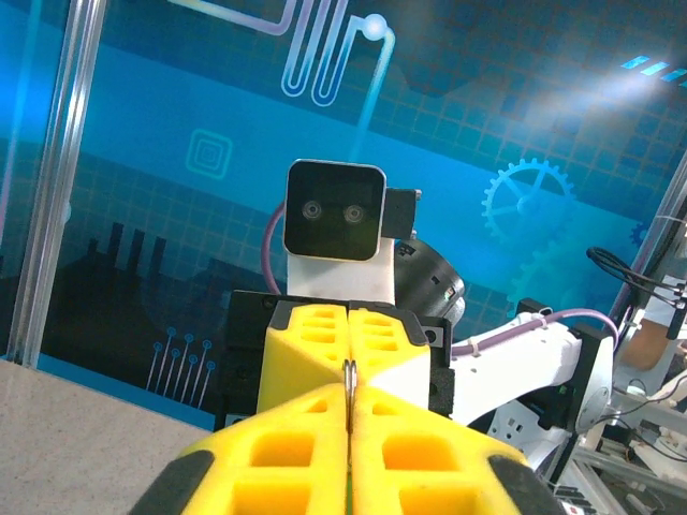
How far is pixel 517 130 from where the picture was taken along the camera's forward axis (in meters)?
0.683

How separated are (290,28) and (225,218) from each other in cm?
33.8

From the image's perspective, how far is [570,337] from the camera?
39.5 cm

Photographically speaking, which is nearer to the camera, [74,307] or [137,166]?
[137,166]

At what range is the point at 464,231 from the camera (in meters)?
0.720

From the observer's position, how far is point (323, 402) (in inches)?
3.21

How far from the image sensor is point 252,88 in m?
0.706

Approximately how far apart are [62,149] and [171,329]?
1.229 ft

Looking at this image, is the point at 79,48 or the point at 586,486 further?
the point at 586,486

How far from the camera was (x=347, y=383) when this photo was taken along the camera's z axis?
0.310 feet

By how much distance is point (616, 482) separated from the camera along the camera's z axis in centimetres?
108.8

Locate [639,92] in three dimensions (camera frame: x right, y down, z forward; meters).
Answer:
(0.471, -0.261, 0.658)

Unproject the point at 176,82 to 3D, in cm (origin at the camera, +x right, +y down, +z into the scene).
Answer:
(-28.8, -30.1, 71.5)

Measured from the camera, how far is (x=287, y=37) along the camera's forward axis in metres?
0.686

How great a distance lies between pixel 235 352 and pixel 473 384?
222mm

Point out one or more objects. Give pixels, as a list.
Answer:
- thin metal keyring [349, 380]

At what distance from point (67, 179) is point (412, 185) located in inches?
24.49

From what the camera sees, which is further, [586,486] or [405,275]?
[586,486]
